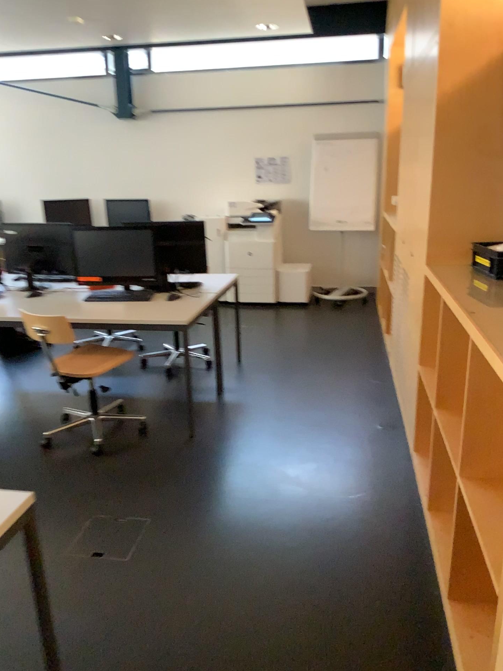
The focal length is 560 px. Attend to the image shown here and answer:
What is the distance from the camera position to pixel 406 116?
260cm

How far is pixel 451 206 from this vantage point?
2.57 metres

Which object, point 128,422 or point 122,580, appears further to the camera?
point 128,422

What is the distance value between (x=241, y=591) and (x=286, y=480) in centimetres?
78

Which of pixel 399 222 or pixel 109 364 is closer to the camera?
pixel 399 222

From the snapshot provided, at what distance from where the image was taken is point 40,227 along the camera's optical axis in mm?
4034

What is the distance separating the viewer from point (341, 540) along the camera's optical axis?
239 cm

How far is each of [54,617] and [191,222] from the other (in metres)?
2.68

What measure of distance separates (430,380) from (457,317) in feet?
2.39

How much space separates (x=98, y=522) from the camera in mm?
2558

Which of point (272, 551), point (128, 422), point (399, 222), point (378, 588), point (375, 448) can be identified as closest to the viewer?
point (378, 588)

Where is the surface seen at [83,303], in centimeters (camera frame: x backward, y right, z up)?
(-341, -103, 19)

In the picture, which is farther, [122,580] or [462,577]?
[122,580]

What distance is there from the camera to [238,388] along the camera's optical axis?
13.1 ft

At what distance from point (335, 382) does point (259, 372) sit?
0.59m

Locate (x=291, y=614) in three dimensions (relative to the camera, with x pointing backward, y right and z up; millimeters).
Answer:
(-2014, 142, -996)

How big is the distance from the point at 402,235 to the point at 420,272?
35cm

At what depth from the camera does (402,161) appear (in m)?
2.79

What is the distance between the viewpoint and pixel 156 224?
3.87 metres

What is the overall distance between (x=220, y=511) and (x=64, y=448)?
104 centimetres

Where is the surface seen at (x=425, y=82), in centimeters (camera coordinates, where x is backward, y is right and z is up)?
(-244, 76, 111)

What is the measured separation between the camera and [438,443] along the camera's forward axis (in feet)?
6.44

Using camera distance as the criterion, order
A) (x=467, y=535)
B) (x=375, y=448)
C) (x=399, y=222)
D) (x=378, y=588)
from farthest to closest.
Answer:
(x=375, y=448) → (x=399, y=222) → (x=378, y=588) → (x=467, y=535)
